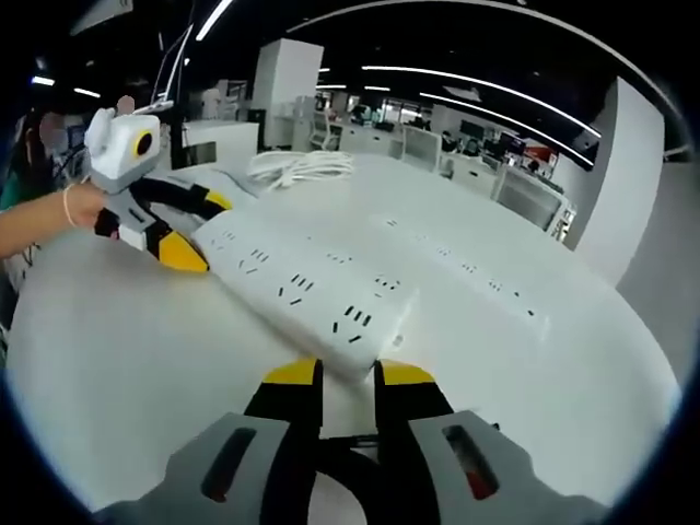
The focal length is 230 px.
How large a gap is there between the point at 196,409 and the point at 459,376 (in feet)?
0.61

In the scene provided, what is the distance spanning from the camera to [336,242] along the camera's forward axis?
0.26 meters

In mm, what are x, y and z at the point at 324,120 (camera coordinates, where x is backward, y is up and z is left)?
(-2830, 2009, 342)

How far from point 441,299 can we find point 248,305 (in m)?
0.18

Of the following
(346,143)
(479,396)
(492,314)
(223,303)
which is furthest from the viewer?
(346,143)

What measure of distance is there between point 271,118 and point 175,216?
4.37 metres

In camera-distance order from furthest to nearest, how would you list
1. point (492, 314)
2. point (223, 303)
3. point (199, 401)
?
point (492, 314)
point (223, 303)
point (199, 401)

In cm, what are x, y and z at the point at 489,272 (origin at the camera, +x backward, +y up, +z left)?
(-27.1, -1.4, -19.0)

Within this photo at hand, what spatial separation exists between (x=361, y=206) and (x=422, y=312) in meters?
0.22

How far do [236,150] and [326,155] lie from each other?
1.75 metres

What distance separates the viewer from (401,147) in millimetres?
2116

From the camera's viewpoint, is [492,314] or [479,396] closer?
[479,396]

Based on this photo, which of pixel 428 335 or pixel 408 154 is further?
pixel 408 154

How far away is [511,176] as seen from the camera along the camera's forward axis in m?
0.99

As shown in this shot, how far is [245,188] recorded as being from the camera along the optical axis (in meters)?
0.35

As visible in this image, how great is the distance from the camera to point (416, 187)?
0.54m

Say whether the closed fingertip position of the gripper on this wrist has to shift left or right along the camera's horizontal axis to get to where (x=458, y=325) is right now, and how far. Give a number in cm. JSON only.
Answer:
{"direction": "right", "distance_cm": 9.1}

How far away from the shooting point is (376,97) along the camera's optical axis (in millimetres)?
4245

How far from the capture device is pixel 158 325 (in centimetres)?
13.2

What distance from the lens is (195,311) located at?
0.510ft

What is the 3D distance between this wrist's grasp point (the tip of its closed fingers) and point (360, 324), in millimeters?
22

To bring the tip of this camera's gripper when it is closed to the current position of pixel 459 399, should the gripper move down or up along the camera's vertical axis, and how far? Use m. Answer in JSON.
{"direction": "down", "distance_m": 0.044}

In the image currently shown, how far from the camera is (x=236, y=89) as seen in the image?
3688 mm

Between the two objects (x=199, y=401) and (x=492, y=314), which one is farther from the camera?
(x=492, y=314)

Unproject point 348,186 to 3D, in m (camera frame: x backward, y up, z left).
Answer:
(-0.433, 0.148, 0.000)

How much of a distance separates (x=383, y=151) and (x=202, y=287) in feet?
8.22

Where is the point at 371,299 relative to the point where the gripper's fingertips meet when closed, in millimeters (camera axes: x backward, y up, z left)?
(-27, 30, -4)
